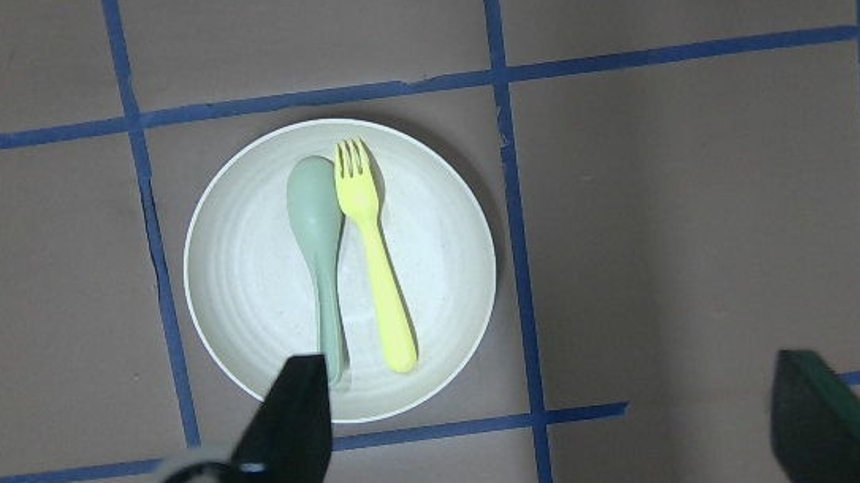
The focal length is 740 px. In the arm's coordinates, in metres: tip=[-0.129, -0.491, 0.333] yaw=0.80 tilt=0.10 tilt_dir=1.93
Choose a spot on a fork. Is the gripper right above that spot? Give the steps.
Fork: pixel (353, 179)
Going straight down, the gripper lands at: (504, 191)
Offset right in the picture ≈ -0.095 m
Offset up in the picture ≈ 0.011 m
Picture right, in the arm's axes = (cos(yaw), sin(yaw)) = (cos(0.80), sin(0.80)) = (0.697, 0.717)
Picture up, in the arm's axes = (-sin(yaw), cos(yaw)) = (-0.717, 0.697)
Move = offset right × picture right + offset up × picture up = -0.095 × (0.697, 0.717) + 0.011 × (-0.717, 0.697) = (-0.074, -0.060) m
New position = tip + move = (-0.129, -0.491) + (-0.074, -0.060) = (-0.203, -0.551) m
Distance to move = √((-0.074)² + (-0.060)²) = 0.095 m
Lined up (within 0.02 m)? 0.095 ≥ 0.02, so no
